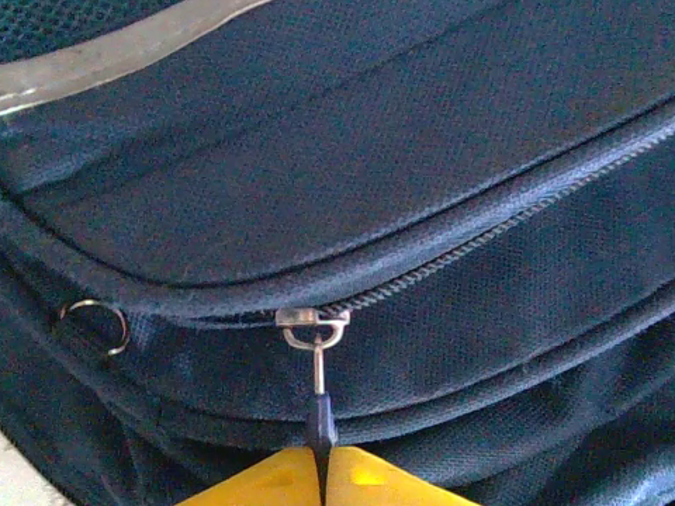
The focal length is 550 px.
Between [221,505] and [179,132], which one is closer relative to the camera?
[221,505]

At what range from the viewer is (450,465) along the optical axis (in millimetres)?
122

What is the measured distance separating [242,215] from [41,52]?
4.2cm

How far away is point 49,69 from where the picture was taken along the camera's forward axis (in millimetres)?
88

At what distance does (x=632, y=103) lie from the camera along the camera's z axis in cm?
9.8

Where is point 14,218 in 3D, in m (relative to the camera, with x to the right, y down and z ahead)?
(-0.051, -0.005, 0.084)

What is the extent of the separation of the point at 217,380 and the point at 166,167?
0.039m

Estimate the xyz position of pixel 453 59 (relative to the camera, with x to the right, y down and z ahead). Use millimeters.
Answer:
(21, -35, 101)

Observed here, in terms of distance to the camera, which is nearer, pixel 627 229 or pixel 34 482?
pixel 627 229

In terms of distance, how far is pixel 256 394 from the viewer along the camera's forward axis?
0.100m

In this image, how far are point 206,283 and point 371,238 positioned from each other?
0.089 ft

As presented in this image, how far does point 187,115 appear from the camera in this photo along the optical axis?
92mm

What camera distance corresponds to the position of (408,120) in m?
0.097

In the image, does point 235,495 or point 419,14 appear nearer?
point 235,495

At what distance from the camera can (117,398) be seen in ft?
0.320

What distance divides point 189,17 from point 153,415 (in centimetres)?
7.0

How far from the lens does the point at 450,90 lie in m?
0.099

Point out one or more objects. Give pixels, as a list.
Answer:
- metal slider (311, 325)
